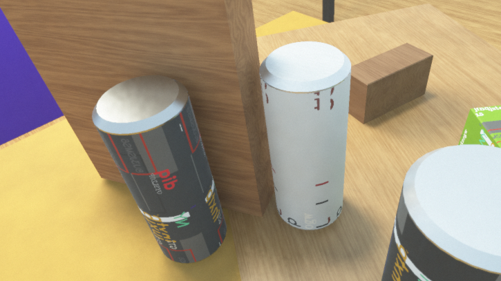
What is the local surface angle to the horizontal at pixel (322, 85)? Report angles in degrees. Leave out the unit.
46
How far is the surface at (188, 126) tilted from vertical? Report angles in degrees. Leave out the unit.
0
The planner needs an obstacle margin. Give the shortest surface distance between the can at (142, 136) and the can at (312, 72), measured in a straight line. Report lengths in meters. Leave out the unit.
0.042
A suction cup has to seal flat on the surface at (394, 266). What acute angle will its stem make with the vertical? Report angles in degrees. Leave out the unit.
90
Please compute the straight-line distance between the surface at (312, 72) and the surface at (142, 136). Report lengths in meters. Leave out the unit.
0.096
